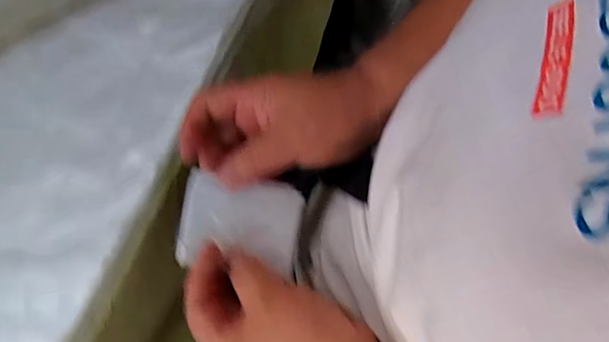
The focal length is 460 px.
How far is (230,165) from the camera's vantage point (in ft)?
1.007

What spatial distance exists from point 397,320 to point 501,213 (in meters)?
0.086

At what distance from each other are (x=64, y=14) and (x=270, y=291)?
0.306 metres

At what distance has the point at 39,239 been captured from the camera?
0.318 metres

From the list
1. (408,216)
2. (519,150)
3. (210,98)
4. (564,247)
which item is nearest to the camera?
(564,247)

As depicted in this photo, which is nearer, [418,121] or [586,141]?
[586,141]

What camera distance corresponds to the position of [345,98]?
30.5 centimetres

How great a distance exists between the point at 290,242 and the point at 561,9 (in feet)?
0.702

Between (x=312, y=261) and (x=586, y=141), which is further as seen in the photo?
(x=312, y=261)

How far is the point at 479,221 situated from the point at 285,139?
0.150 m

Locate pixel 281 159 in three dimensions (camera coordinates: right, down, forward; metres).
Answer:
(-0.015, -0.008, 0.308)

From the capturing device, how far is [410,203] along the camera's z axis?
22.9 centimetres

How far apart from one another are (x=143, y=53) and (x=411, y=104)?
0.231 metres

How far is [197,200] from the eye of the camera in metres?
0.306

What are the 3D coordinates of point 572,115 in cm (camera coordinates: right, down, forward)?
(10.3, -2.1, 17.6)

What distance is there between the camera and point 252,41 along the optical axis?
417 mm

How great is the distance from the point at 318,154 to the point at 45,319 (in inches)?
8.24

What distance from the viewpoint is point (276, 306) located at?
269mm

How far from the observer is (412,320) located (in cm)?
21.6

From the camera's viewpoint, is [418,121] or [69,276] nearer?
[418,121]

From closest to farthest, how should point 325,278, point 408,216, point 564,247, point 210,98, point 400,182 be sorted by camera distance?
point 564,247 → point 408,216 → point 400,182 → point 210,98 → point 325,278

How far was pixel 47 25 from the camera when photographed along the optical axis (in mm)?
395

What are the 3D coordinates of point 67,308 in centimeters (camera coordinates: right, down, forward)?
(-15.7, 9.1, 30.5)
